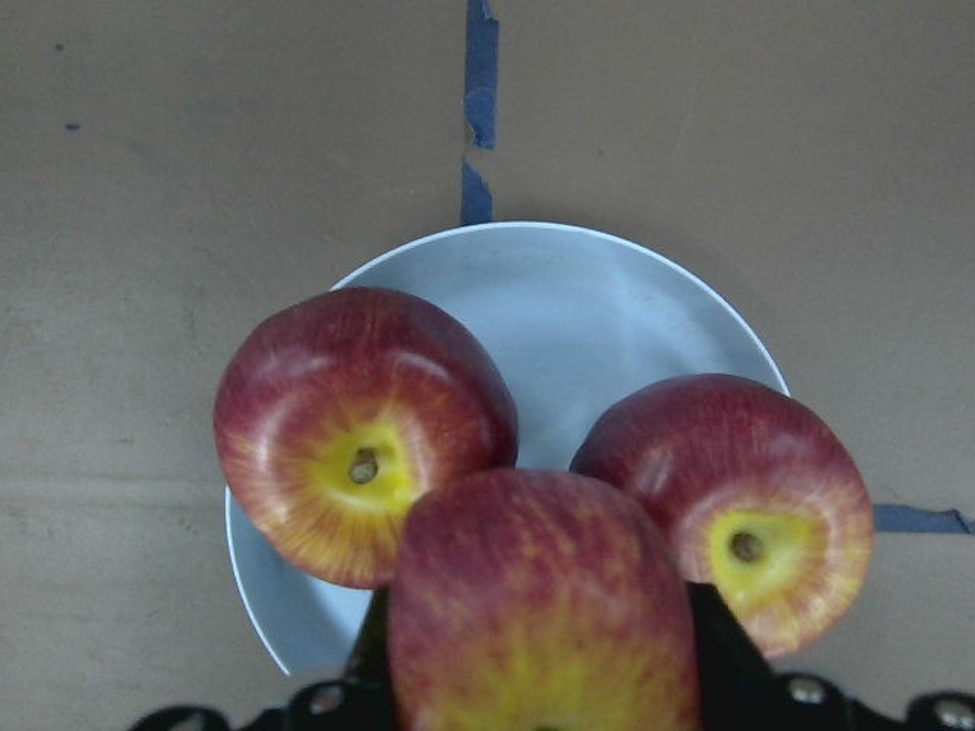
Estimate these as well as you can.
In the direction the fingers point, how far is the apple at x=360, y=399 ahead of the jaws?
8 millimetres
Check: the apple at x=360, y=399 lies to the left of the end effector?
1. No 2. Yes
2
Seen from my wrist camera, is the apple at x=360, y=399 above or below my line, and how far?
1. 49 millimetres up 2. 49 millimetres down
1
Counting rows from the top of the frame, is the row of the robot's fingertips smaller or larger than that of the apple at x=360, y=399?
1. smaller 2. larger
2
